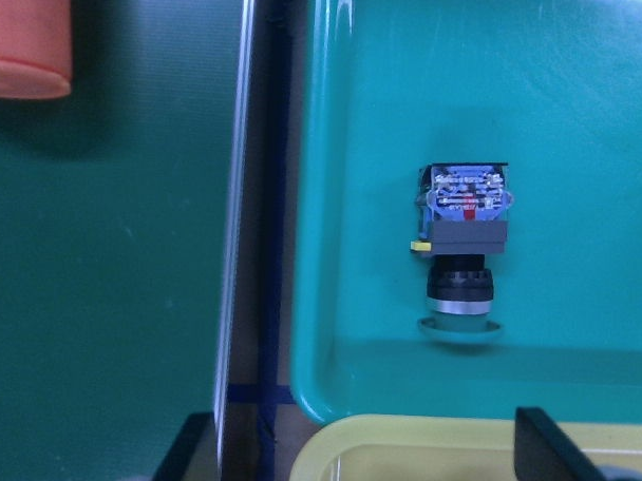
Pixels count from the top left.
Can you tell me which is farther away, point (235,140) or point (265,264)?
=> point (265,264)
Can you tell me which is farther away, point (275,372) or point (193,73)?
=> point (275,372)
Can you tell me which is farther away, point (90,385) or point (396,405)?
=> point (396,405)
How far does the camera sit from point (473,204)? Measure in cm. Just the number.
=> 21
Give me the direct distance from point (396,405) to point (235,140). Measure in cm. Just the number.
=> 15
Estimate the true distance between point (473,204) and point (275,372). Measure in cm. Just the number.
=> 13
